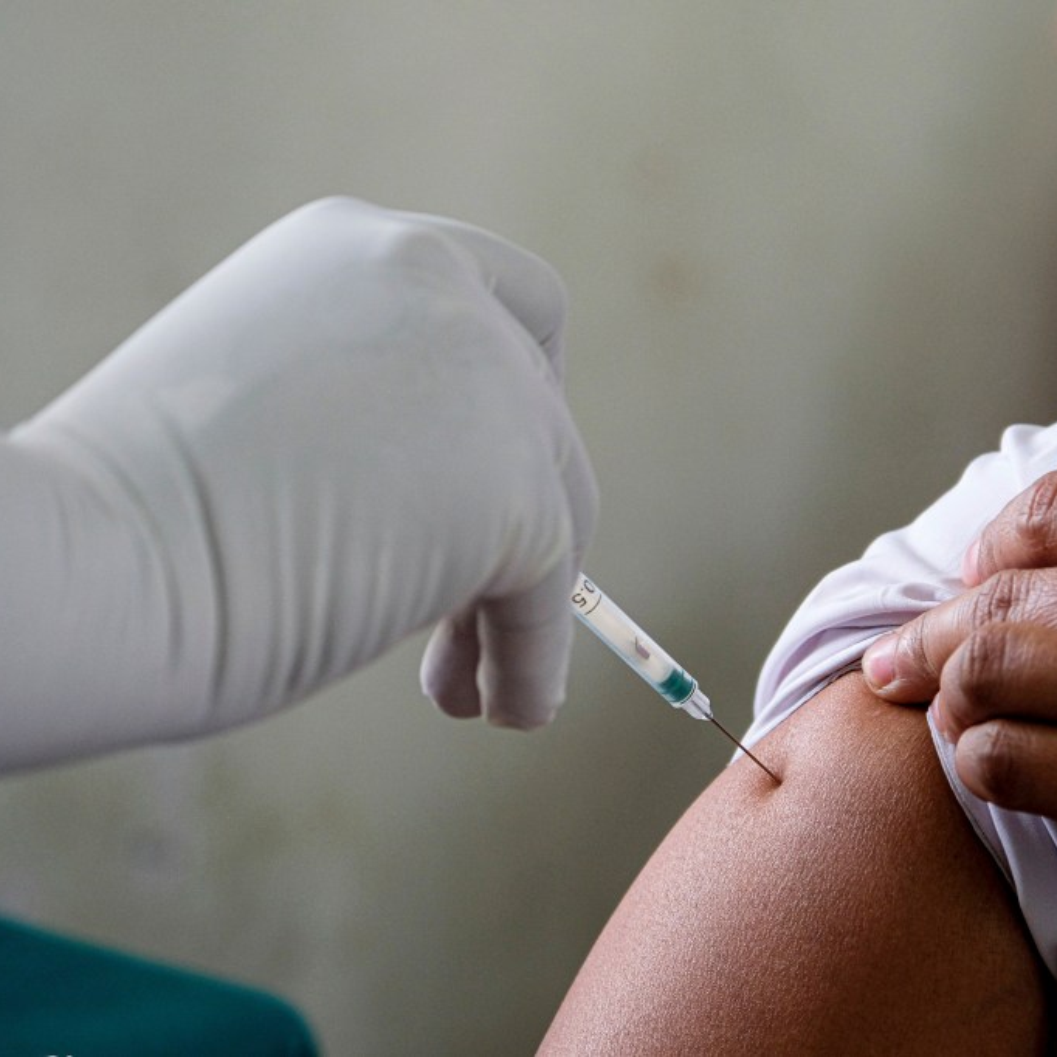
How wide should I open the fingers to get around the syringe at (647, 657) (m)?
The width across the syringe at (647, 657) works out to 0.008 m.
